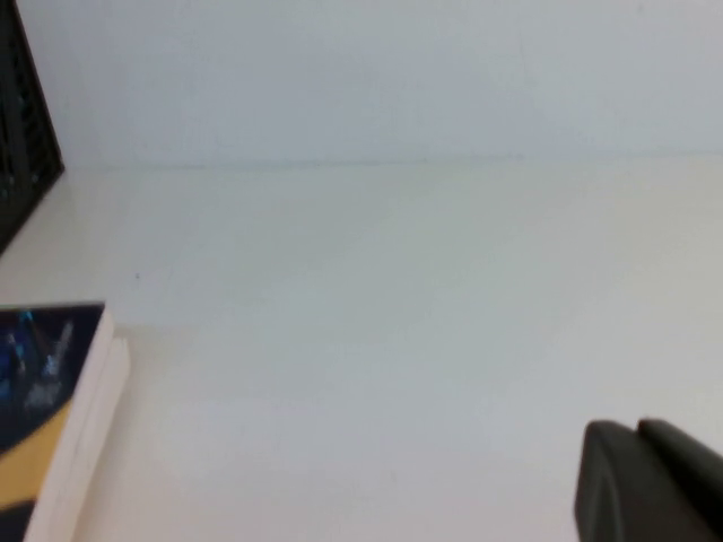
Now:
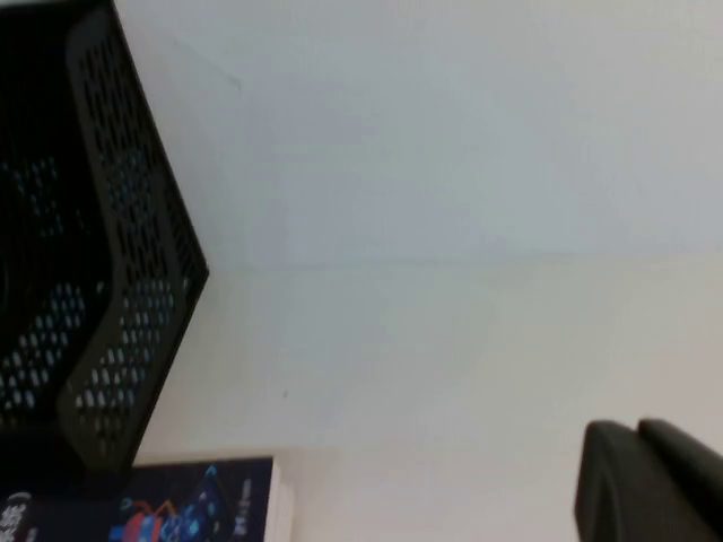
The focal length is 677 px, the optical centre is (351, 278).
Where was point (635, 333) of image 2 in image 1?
[516, 227]
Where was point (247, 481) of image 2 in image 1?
[69, 326]
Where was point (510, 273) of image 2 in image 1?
[394, 181]
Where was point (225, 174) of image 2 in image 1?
[88, 50]
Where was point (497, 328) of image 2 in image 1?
[377, 221]
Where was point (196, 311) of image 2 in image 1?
[42, 202]
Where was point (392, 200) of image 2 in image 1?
[274, 95]
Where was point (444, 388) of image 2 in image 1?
[315, 268]
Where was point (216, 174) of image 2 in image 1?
[77, 50]
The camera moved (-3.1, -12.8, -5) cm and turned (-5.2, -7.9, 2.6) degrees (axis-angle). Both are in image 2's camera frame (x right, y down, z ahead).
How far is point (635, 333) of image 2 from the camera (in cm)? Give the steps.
Match in image 1: (516, 227)
Lens distortion: small
Corrected for the turn = (516, 227) rotated by (5.2, 7.9, -2.6) degrees = (618, 151)
Parallax in y = 151 - 333 = -182 px
Pixels from centre = 151 - 278 = -127 px
Depth = (focal length * move down - pixels from centre * move ahead) / parallax = (677 * (-12.8) - (-127) * (-5)) / (-182) = (-8665.6 - 635) / (-182) = -9300.6 / (-182) = 51.1 cm
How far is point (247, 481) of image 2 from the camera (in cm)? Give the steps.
Match in image 1: (69, 326)
Lens distortion: small
Corrected for the turn = (69, 326) rotated by (5.2, 7.9, -2.6) degrees = (175, 274)
Parallax in y = 274 - 481 = -207 px
Pixels from centre = 274 - 278 = -4 px
Depth = (focal length * move down - pixels from centre * move ahead) / parallax = (677 * (-12.8) - (-4) * (-5)) / (-207) = (-8665.6 - 20) / (-207) = -8685.6 / (-207) = 42.0 cm
